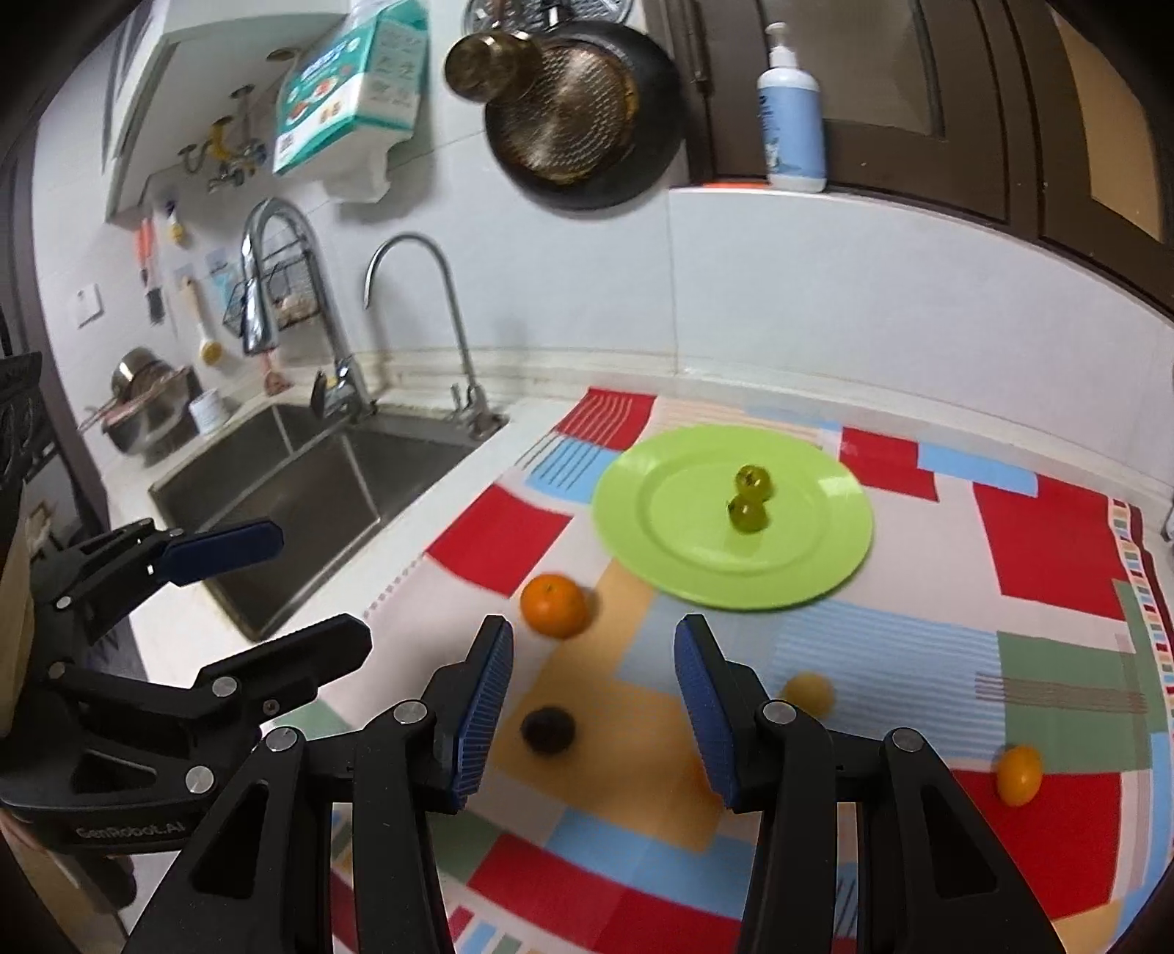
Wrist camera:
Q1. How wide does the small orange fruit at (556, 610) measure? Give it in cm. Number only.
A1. 4.0

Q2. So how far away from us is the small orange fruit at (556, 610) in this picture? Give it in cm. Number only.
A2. 25.7

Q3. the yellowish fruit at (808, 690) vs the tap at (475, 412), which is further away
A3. tap

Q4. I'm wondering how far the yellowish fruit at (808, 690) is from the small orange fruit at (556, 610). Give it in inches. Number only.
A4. 5.8

